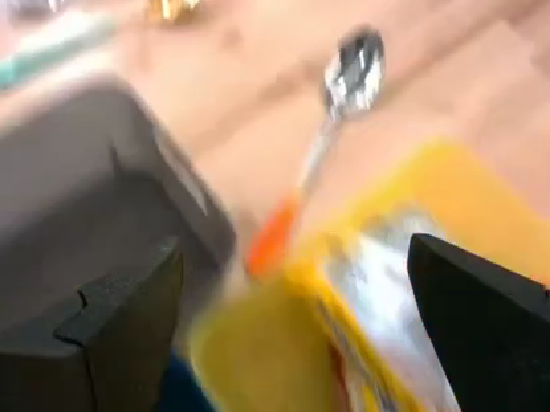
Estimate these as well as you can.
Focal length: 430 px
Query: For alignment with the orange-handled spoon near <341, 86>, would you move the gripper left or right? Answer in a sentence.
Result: It's right for the orange-handled spoon near <341, 86>.
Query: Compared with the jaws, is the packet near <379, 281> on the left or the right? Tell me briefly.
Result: Confirmed: right.
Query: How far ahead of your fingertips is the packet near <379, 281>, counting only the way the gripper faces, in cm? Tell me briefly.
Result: About 9.0 centimetres along the axis.
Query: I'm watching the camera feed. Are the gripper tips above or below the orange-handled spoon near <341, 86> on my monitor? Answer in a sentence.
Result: In the photo, the gripper tips are below the orange-handled spoon near <341, 86>.
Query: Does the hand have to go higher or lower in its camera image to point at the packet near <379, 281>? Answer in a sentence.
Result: Nudge it down.
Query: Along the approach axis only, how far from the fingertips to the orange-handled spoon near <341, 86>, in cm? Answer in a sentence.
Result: The orange-handled spoon near <341, 86> is 23.5 centimetres ahead.
